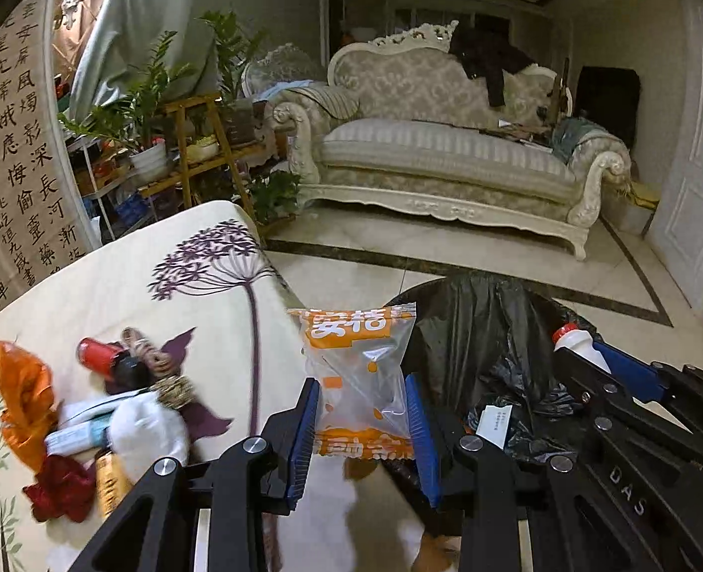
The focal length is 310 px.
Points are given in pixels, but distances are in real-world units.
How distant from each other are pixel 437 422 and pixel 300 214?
164.4 centimetres

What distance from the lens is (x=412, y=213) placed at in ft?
4.947

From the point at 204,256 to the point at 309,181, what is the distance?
4.537ft

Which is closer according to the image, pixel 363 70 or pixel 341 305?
pixel 341 305

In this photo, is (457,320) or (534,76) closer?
(457,320)

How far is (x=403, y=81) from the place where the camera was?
5.308 ft

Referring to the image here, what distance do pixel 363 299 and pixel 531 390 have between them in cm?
86.9

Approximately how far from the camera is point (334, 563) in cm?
8.6

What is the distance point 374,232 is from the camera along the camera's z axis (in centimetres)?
150.1

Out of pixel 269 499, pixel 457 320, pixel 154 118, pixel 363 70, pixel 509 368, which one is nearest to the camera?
pixel 269 499

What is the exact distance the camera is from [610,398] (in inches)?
3.08

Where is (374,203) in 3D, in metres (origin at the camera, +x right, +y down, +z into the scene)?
(0.116, -0.420, 1.526)

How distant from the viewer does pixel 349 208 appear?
1.688 meters

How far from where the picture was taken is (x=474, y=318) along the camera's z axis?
33.6cm

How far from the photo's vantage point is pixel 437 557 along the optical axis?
8.5 centimetres

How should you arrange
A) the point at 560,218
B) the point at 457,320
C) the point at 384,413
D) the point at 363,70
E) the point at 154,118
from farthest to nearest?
the point at 363,70 → the point at 560,218 → the point at 154,118 → the point at 457,320 → the point at 384,413

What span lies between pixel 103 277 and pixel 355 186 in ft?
4.501

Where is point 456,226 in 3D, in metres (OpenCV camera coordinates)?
(0.553, -0.323, 1.541)

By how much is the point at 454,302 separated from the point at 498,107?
1.815 m

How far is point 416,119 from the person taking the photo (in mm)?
1698

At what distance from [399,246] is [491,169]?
571 mm

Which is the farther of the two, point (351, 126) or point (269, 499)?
point (351, 126)

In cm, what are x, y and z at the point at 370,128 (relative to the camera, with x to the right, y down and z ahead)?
(8.5, -77.0, 135.4)
